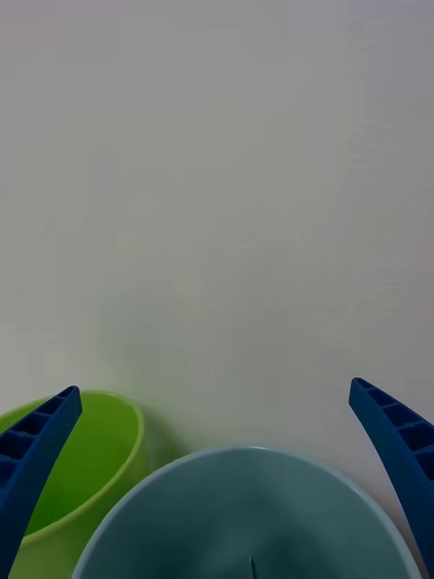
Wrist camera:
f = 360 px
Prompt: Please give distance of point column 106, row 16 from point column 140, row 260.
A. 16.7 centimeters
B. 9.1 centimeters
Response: A

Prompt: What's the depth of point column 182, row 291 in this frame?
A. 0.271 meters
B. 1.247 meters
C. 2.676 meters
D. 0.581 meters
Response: A

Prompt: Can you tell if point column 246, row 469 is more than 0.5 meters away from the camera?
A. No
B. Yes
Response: A

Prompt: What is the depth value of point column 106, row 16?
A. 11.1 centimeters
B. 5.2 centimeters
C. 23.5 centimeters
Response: C

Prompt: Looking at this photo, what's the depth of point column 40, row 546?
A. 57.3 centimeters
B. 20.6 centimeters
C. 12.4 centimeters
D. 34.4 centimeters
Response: B

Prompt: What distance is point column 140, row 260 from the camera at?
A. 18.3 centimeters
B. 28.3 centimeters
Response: B

